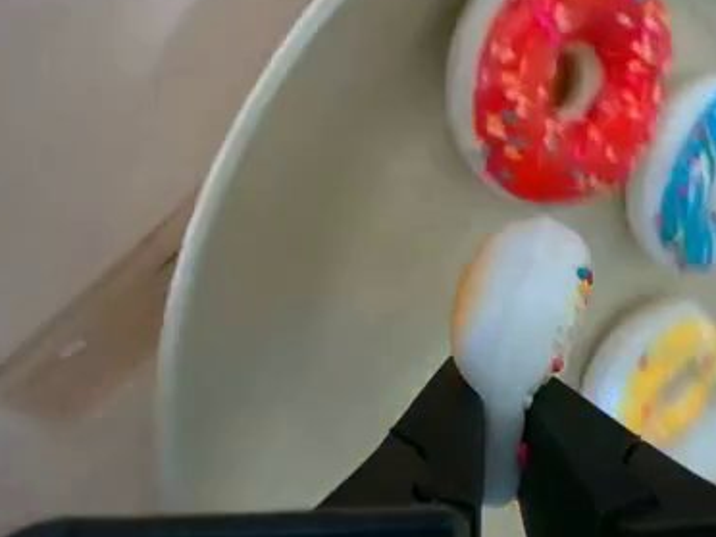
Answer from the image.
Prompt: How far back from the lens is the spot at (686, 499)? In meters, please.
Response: The camera is 0.058 m from the spot at (686, 499).

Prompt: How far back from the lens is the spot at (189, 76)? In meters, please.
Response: The camera is 0.091 m from the spot at (189, 76).

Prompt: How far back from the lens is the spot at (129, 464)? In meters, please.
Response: The camera is 0.113 m from the spot at (129, 464).

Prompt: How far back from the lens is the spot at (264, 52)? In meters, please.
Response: The camera is 0.093 m from the spot at (264, 52).

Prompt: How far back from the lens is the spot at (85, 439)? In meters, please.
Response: The camera is 0.108 m from the spot at (85, 439).

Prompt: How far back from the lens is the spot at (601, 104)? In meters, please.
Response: The camera is 0.111 m from the spot at (601, 104).

